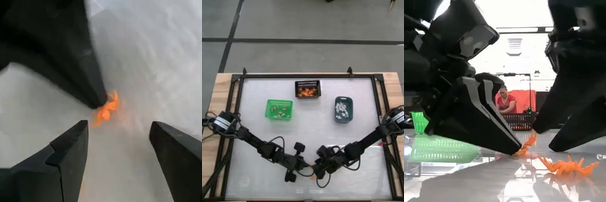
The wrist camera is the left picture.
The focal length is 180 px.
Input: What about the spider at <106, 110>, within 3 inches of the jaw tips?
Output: yes
